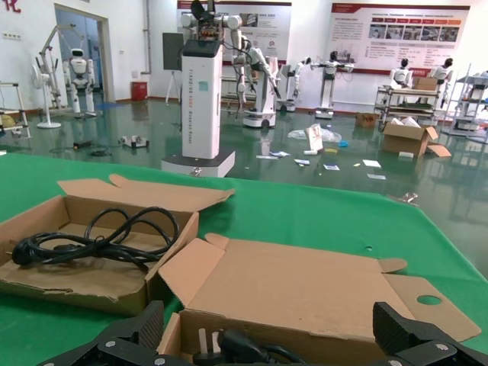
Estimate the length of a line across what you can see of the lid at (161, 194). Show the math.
True size ≈ 30.6 cm
Endpoints: (59, 182), (218, 202)
Apparent size = √((218 − 59)² + (202 − 182)²) = 160 px
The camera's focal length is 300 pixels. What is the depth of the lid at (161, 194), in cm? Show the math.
Depth = focal length × true size / apparent size = 300 × 30.6 / 160 = 57.4 cm
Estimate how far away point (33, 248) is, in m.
0.399
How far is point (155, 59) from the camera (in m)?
6.931
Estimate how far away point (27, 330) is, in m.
0.315
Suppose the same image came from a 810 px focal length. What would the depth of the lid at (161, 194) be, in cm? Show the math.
Depth = focal length × true size / apparent size = 810 × 30.6 / 160 = 154.9 cm
